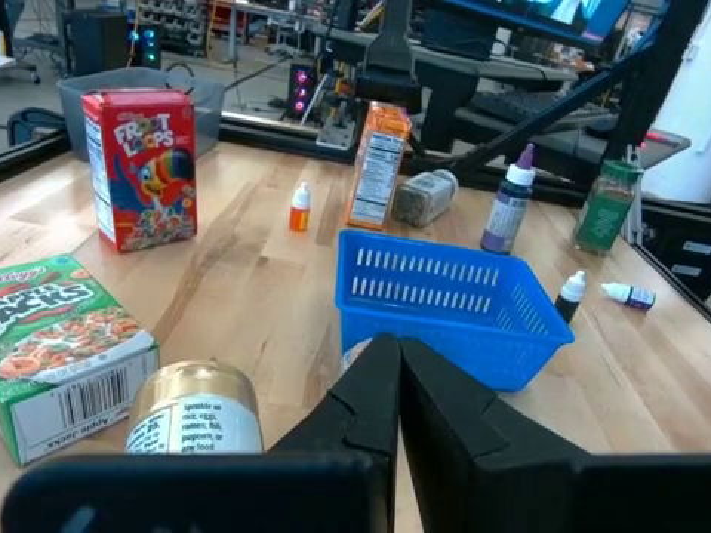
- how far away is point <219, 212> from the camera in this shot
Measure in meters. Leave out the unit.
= 0.553
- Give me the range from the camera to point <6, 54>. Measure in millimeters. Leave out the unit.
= 3278
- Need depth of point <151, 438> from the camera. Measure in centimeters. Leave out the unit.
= 16.5
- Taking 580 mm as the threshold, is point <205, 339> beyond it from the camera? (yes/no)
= no
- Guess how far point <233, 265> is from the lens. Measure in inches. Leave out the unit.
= 18.1
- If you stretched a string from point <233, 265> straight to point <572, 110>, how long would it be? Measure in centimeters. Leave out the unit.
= 57.2
